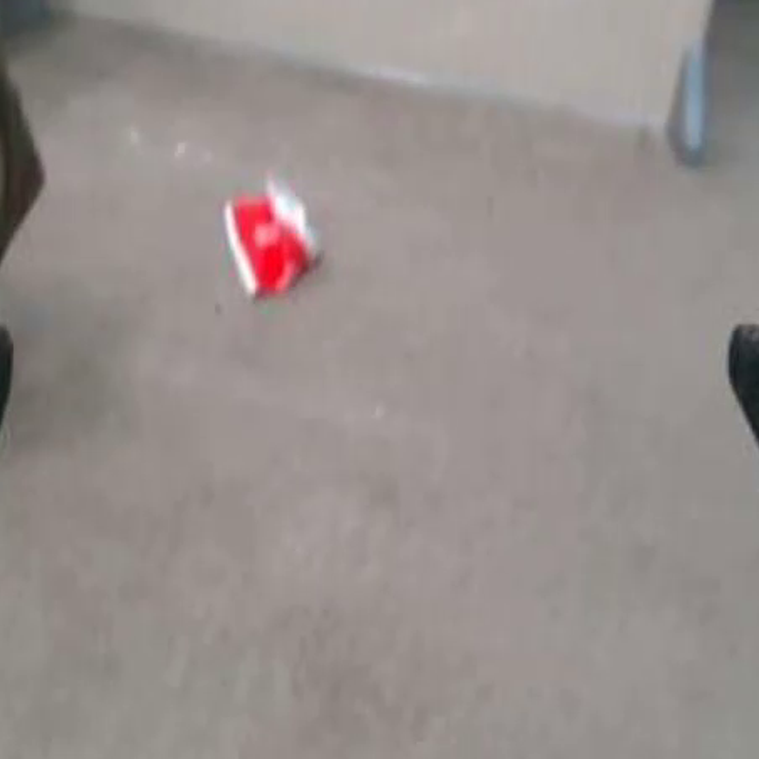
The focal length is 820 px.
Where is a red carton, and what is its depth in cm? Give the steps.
Position in the image: (269, 237)
Opposite edges: (232, 256), (309, 222)
Span in pixels = sqrt((309 - 232)^2 + (256 - 222)^2) = 84 px
True span ≈ 9.7 cm
Distance from the camera = focal length * true span / span in pixels = 820 * 9.7 / 84 = 94.7 cm
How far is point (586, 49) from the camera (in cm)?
145.2
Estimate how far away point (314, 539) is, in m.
0.642
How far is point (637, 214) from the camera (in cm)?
115.7
